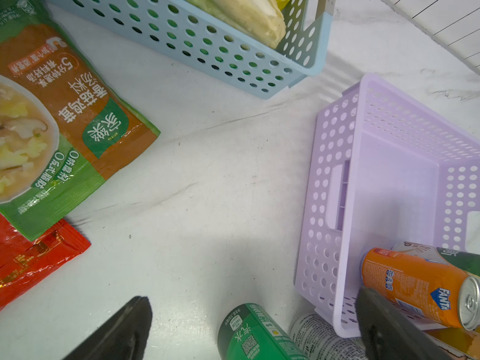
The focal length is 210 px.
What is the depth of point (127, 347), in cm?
8.1
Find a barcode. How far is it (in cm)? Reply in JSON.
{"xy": [404, 304], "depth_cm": 25.4}
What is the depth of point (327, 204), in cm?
23.4
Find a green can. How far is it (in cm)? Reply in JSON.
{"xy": [254, 344], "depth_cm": 18.3}
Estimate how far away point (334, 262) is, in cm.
20.6
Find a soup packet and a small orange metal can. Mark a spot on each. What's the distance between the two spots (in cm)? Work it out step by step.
Soup packet: pixel (37, 131), depth ~ 16.1 cm
Small orange metal can: pixel (431, 289), depth ~ 22.7 cm
Offset in the image plane ~ 39.4 cm
Depth offset = 22.7 - 16.1 = 6.6 cm
Distance = sqrt(offset in the image plane**2 + depth offset**2) = sqrt(39.4**2 + 6.6**2) = 39.9 cm
